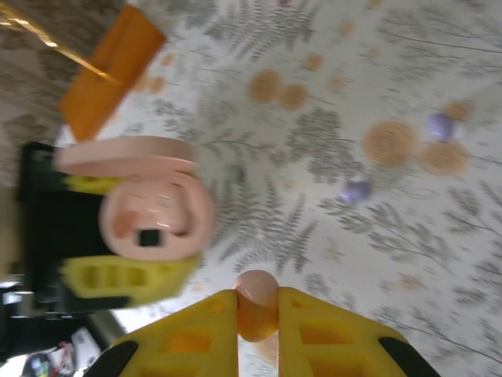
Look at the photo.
Measured from the camera, the closer of the pink case and the lilac earbud seen at x=441, y=125 is the pink case.
